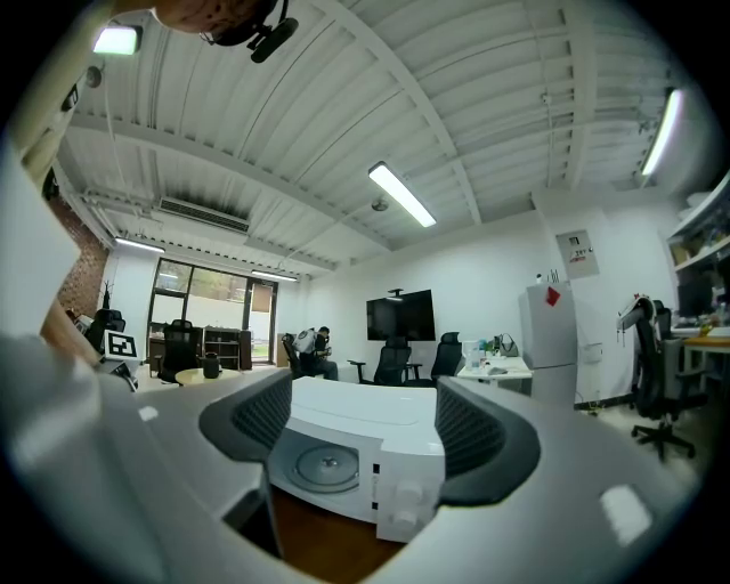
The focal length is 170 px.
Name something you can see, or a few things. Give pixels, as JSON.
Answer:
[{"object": "microwave", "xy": [343, 400]}]

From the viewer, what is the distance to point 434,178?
2.048 m

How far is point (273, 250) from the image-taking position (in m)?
3.600

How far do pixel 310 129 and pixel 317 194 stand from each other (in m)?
0.981

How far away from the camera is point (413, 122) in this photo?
1.348 m

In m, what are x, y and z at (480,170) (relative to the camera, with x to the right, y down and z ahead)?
(1.554, -1.468, 1.834)

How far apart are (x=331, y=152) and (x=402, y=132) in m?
0.804

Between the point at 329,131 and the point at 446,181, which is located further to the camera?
the point at 446,181

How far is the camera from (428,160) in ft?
5.852

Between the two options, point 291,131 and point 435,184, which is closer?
point 291,131

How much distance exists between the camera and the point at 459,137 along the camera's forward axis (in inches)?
57.52

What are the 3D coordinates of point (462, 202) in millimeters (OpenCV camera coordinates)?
(1548, -1229, 2399)

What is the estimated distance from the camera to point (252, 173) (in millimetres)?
1710

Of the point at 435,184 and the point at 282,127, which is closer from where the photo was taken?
the point at 282,127

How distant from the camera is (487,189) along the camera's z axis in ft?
6.979

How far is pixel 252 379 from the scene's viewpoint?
67 millimetres

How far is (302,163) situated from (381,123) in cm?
101.7

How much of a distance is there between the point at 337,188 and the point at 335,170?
31.2cm
